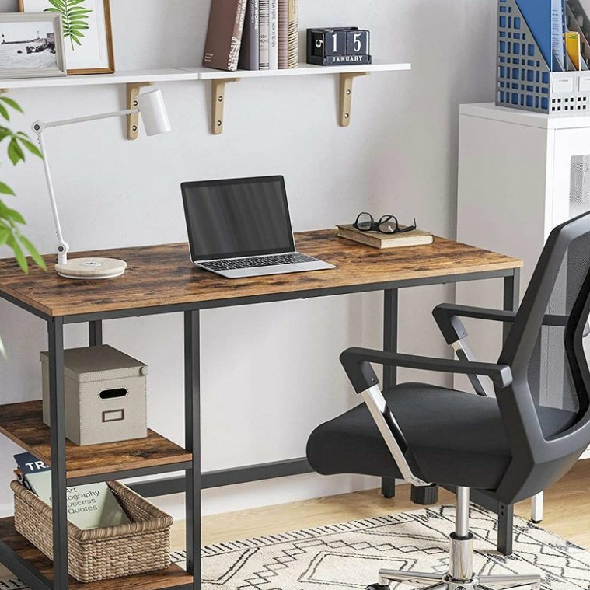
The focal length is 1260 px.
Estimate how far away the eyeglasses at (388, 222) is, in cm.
337.5
